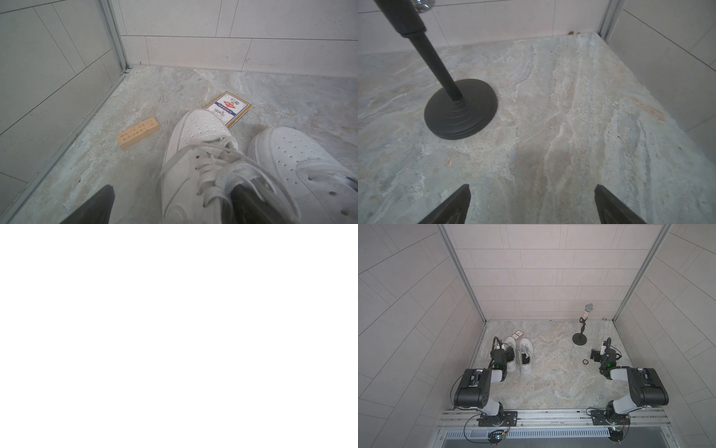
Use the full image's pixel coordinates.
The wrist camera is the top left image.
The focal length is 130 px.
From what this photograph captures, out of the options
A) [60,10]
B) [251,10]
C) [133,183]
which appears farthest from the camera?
[251,10]

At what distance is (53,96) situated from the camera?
243 millimetres

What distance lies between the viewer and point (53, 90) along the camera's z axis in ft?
0.802

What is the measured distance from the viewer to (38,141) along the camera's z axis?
0.727 ft

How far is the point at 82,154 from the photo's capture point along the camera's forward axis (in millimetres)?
213

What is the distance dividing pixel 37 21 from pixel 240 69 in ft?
1.477

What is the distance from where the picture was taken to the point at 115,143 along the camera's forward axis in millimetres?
222

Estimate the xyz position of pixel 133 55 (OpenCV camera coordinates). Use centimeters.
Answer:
(-14.5, -20.7, 44.5)

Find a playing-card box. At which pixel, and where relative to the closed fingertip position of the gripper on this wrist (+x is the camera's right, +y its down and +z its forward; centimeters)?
(228, 107), offset (11.3, -7.0, 16.2)

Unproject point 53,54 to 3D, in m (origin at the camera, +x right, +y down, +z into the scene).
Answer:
(-0.232, -0.115, 0.241)

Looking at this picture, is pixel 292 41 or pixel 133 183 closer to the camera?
pixel 133 183

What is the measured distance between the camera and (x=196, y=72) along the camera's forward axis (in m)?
0.364

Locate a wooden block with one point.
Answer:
[138, 132]

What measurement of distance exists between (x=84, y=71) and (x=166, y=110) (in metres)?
0.225

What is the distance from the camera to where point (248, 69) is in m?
0.364

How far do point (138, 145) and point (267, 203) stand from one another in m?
0.187

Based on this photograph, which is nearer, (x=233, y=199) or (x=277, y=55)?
(x=233, y=199)

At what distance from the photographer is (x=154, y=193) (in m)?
0.168

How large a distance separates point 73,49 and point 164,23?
250mm
